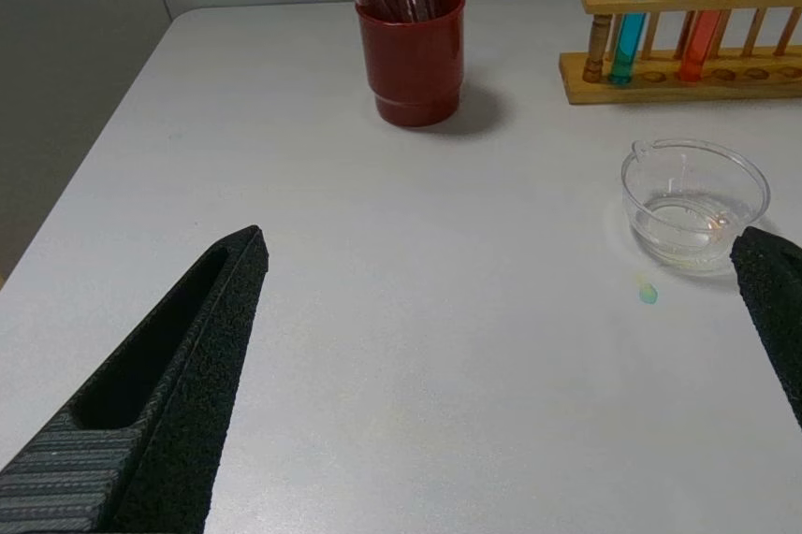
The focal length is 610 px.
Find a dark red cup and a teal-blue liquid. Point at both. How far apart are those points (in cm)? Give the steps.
Dark red cup: pixel (413, 49), depth ~ 43.6 cm
Teal-blue liquid: pixel (633, 21), depth ~ 46.3 cm
Offset across the image ~ 17.0 cm
Depth offset = 46.3 - 43.6 = 2.7 cm
Total distance = sqrt(offset across the image**2 + depth offset**2) = sqrt(17.0**2 + 2.7**2) = 17.2 cm
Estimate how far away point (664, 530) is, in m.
0.27
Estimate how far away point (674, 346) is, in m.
0.34
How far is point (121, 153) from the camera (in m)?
0.47
